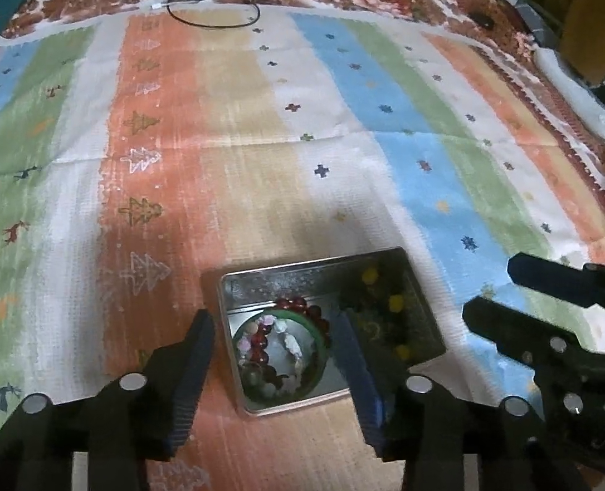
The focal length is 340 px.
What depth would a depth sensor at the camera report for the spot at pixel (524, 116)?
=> 600 millimeters
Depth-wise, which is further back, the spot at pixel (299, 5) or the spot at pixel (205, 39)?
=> the spot at pixel (299, 5)
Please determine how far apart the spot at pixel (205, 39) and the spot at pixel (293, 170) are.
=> 316 millimeters
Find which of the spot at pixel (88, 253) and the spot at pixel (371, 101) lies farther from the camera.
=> the spot at pixel (371, 101)
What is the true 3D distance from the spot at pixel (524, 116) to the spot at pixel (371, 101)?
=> 422 millimeters
